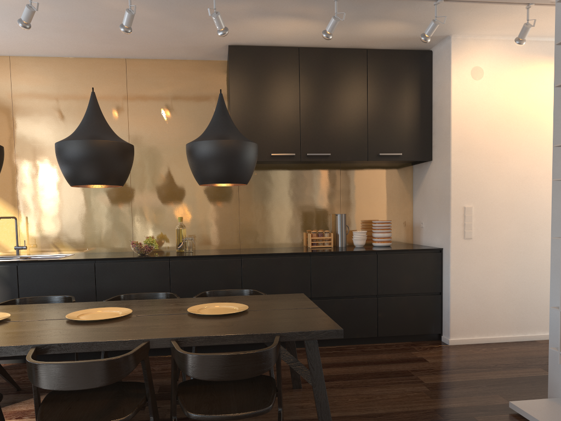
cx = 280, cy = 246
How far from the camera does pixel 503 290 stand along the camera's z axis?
14.8 feet

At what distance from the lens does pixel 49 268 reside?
411 centimetres

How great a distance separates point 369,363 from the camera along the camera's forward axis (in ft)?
13.0

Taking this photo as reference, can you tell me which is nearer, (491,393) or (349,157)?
(491,393)

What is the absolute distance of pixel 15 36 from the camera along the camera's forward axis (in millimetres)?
4125

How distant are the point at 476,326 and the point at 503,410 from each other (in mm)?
1593

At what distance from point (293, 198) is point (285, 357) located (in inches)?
113

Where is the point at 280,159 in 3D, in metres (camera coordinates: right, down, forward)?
(0.00, -0.82, 4.54)

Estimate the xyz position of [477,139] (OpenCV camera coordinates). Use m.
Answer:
(1.78, -0.97, 4.39)

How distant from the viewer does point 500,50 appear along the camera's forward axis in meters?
4.36

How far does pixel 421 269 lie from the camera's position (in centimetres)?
455

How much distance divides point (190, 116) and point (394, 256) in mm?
2436

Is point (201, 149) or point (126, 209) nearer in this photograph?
point (201, 149)

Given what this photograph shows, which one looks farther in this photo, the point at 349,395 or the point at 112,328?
the point at 349,395

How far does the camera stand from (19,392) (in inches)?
137

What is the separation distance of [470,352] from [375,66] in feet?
9.09

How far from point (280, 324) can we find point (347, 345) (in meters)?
2.23

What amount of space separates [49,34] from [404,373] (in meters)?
4.03

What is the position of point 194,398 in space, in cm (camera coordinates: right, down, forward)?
(-40, 70, 224)

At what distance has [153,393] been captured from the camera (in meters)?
2.26

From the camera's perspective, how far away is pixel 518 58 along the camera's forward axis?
4389 millimetres

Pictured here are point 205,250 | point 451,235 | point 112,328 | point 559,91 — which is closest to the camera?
point 112,328

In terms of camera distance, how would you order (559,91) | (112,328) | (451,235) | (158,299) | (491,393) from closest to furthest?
(112,328)
(559,91)
(491,393)
(158,299)
(451,235)
